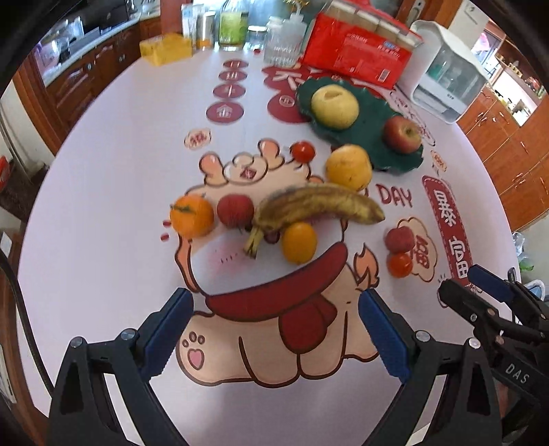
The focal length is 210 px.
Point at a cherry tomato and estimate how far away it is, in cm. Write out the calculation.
Pixel: (302, 151)
Edges: (299, 141), (306, 163)
Apparent size = sqrt((306 - 299)**2 + (163 - 141)**2) = 23 px
Actual size ~ 2.7 cm
Distance from the camera = focal length * actual size / apparent size = 210 * 2.7 / 23 = 24.7 cm
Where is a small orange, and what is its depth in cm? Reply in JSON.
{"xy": [191, 214], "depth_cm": 16.5}
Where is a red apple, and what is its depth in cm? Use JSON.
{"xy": [401, 132], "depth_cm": 25.3}
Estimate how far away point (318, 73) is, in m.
0.381
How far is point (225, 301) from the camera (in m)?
0.174
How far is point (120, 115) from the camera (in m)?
0.244
